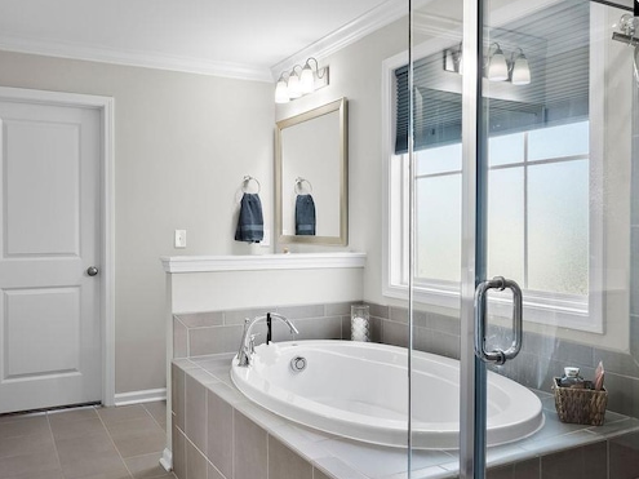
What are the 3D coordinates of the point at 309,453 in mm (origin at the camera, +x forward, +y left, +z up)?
(1719, 31, -625)

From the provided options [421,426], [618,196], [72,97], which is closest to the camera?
[618,196]

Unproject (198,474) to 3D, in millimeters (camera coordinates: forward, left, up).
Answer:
(2468, 512, -991)

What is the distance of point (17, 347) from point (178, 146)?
1662 millimetres

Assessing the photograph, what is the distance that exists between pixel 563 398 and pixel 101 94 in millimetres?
3451

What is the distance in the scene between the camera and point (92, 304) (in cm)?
383

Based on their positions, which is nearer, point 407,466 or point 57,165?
point 407,466

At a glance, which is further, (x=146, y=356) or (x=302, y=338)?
(x=146, y=356)

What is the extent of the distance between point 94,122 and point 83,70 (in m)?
0.33

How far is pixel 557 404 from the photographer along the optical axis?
128 cm

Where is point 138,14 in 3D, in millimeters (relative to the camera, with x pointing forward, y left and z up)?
(3247, 993, 1231)

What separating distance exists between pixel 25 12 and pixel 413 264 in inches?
108

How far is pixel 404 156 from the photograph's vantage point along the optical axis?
3121 mm

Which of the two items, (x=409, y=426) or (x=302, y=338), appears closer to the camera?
(x=409, y=426)

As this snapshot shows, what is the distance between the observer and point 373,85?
3.34 m

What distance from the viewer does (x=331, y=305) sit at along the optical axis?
333 cm

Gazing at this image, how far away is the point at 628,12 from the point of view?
1189mm

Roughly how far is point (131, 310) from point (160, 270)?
329 mm

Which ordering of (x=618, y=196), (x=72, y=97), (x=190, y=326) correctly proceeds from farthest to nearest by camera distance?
(x=72, y=97) > (x=190, y=326) > (x=618, y=196)

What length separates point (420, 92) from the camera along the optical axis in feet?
5.06

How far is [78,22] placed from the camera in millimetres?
3337

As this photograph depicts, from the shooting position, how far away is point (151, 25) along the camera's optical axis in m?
3.41

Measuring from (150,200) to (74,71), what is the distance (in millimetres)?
940
